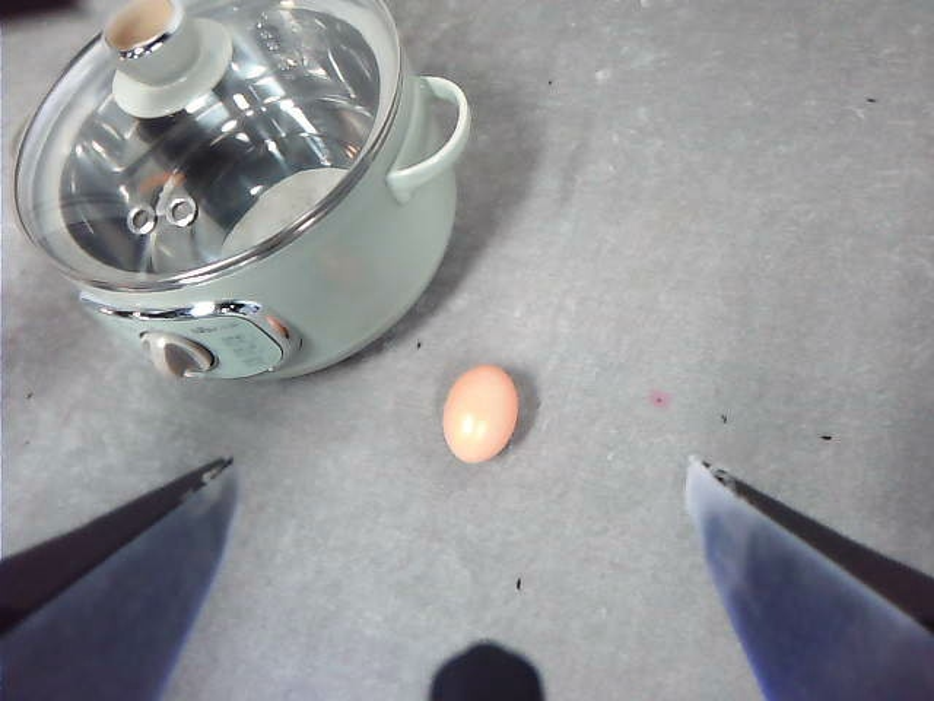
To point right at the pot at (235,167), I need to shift 17 centimeters left and 2 centimeters up.
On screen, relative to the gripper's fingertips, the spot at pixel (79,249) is higher.
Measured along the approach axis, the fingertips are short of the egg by 22 centimeters.
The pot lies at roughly 47 centimeters from the camera.
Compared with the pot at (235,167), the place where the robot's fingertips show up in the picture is lower.
